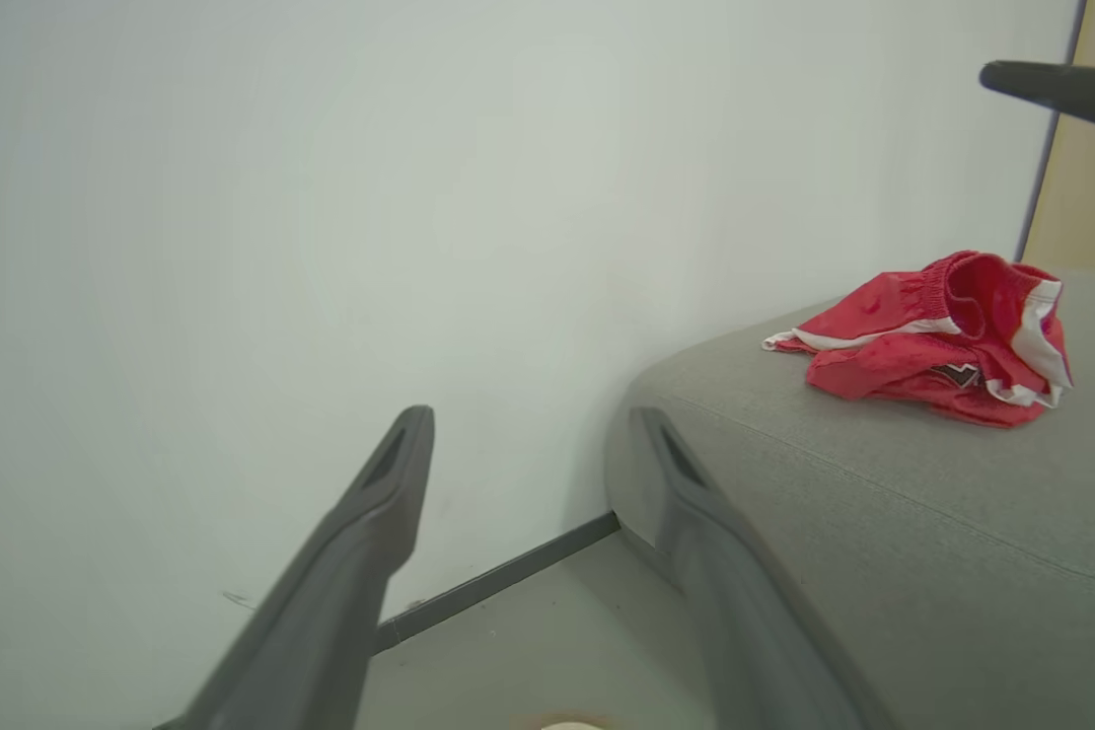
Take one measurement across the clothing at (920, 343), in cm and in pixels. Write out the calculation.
Physical span ≈ 12.8 cm
Edge pixels: (911, 399), (936, 261)
Apparent span = √((936 - 911)² + (399 - 261)²) = 140 px
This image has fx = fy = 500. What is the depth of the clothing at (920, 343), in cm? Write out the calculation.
Depth = focal length · physical span / apparent span = 500 · 12.8 / 140 = 45.7 cm
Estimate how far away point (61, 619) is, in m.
0.436
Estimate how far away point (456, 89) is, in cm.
48.8
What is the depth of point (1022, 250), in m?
1.245
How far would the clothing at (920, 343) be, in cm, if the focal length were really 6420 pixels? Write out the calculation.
Depth = focal length · physical span / apparent span = 6420 · 12.8 / 140 = 587.0 cm
